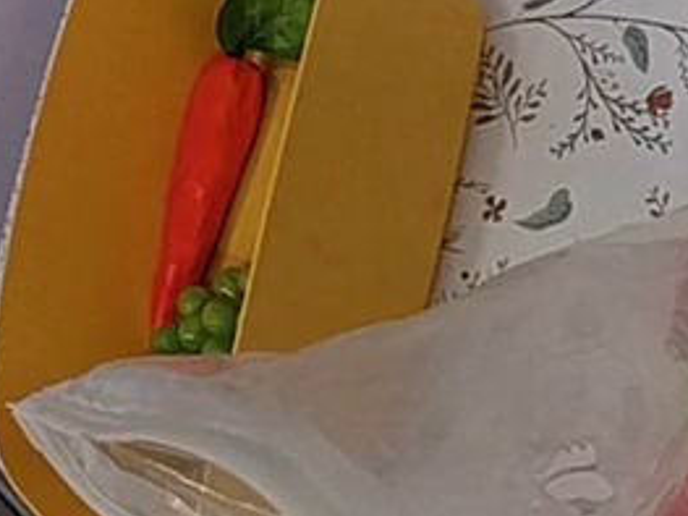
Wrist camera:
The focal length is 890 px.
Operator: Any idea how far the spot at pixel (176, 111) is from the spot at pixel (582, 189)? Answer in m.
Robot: 0.25 m.
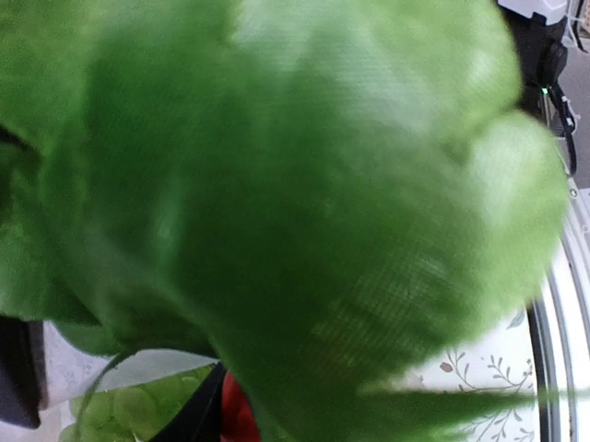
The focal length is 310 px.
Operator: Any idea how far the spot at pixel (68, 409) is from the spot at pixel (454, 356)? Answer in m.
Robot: 0.42 m.
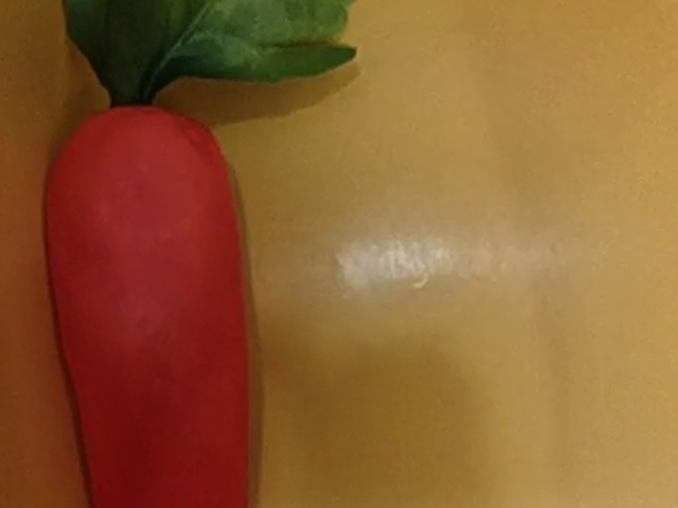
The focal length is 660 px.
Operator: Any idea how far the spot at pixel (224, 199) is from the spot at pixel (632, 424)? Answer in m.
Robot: 0.11 m.
